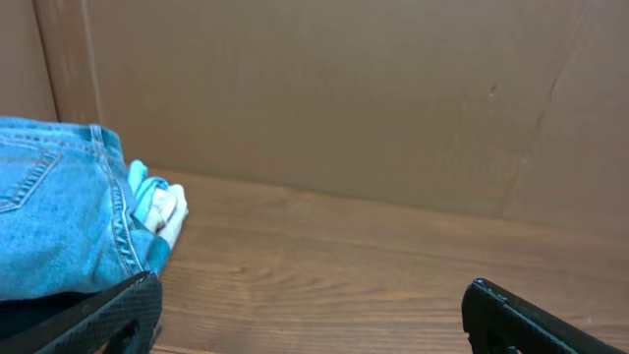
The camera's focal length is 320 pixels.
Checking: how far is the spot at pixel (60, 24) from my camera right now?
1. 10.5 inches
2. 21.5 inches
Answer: 2
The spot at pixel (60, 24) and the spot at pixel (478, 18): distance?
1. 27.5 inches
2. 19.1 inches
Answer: 1
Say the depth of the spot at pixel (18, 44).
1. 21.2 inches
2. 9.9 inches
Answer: 1
